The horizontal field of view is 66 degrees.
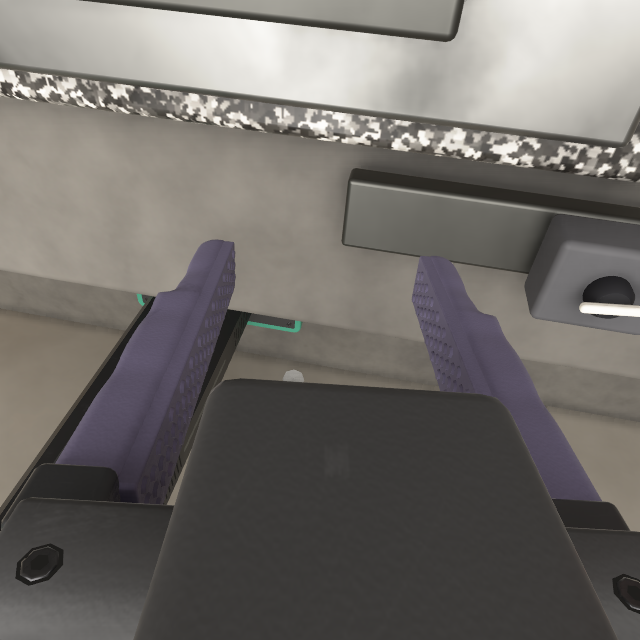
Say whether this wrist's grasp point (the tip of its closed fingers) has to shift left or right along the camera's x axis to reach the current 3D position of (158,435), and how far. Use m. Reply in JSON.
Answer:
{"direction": "left", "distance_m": 0.030}

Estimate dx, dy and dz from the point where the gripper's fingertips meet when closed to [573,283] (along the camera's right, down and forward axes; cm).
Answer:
(12.5, -0.2, 8.1)

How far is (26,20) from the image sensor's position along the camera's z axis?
0.240 m

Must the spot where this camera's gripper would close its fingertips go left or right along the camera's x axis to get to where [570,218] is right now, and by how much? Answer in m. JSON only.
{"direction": "right", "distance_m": 0.126}

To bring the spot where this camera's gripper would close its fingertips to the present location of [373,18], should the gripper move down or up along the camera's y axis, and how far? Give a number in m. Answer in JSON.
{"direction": "up", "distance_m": 0.103}

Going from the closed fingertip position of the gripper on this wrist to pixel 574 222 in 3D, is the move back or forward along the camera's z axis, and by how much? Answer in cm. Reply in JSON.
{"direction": "forward", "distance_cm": 8.2}

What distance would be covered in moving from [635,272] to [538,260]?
4.6 centimetres

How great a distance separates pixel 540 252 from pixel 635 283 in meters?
0.047

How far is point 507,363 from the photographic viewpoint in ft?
0.370

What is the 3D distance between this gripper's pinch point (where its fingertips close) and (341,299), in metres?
0.200

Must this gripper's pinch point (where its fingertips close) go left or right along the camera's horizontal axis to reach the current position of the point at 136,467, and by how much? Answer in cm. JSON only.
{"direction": "left", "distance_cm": 3.2}

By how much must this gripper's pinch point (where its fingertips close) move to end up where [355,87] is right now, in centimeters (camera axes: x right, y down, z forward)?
(1.5, -9.3, 6.5)

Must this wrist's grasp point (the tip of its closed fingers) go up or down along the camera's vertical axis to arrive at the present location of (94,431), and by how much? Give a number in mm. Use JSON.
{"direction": "down", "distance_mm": 36}

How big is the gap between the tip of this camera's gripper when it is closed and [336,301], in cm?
20.2

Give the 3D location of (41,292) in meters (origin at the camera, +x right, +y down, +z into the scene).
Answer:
(-0.885, -0.087, 1.576)

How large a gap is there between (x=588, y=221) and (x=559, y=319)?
0.171ft

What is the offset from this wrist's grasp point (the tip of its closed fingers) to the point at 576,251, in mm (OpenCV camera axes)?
(121, -16, 69)

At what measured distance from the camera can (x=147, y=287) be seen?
39.5 centimetres

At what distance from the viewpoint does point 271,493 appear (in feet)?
0.127

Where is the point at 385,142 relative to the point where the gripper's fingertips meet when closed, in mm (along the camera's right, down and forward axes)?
(32, -76, 90)
